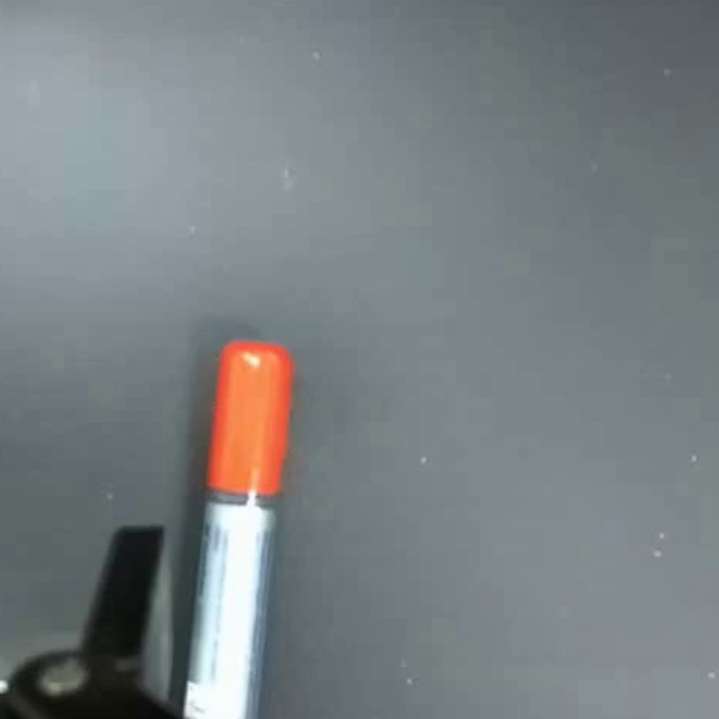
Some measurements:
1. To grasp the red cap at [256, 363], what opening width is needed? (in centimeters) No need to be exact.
2
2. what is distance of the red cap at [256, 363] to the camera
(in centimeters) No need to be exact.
27
